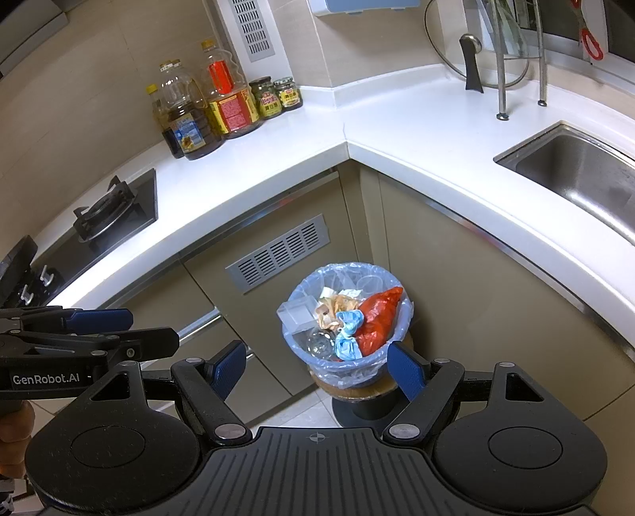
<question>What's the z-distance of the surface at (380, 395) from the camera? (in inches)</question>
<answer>24.7 in</answer>
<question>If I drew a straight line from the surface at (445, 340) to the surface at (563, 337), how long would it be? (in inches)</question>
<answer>13.6 in</answer>
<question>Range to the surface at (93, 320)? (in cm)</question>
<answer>17.6 cm</answer>
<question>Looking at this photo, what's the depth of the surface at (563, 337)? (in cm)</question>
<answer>28.6 cm</answer>
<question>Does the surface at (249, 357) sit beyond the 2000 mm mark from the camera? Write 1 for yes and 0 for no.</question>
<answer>0</answer>
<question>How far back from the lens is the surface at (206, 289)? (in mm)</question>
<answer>570 mm</answer>
